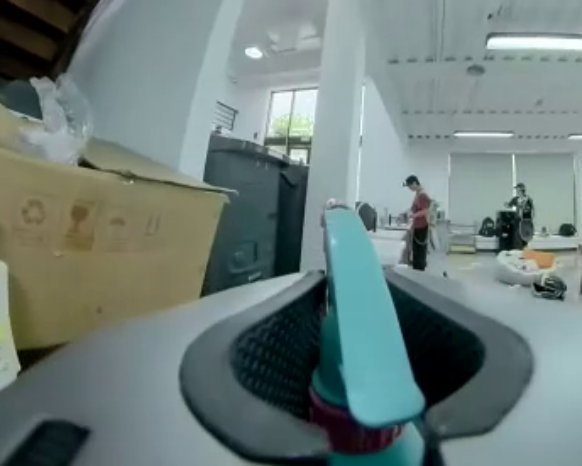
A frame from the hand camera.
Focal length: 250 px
**At what distance from the camera does the surface at column 173, row 100 appear? Answer in meters.**
~0.72 meters

**At what distance from the camera does the surface at column 477, row 61 appear? Answer in meters.**
~2.03 meters

**At what distance from the camera does the surface at column 567, row 194 appear? Answer in meters.**
~3.84 meters

**At what distance from the camera does the surface at column 515, row 60 appear? Answer in meters.**
~1.76 meters

**At what distance from the camera does the surface at column 467, row 126 appear? Answer in meters.**
~3.86 meters

